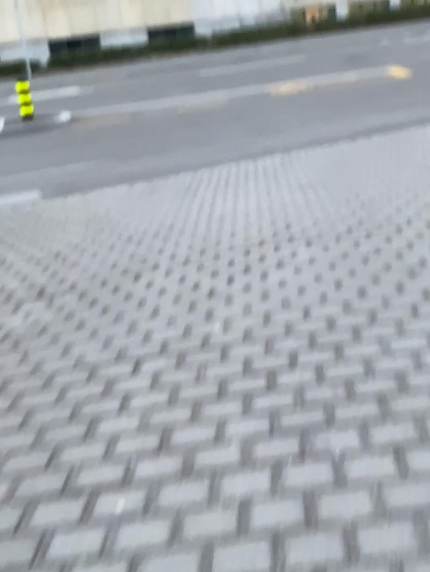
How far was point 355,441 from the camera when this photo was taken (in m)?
3.03

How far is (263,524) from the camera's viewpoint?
2.63 metres

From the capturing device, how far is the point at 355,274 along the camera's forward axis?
488cm

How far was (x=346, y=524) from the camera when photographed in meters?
2.56

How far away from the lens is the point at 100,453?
328cm

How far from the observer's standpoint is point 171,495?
289 centimetres

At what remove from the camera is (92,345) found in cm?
452

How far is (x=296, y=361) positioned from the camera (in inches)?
150

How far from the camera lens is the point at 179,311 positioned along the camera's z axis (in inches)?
188
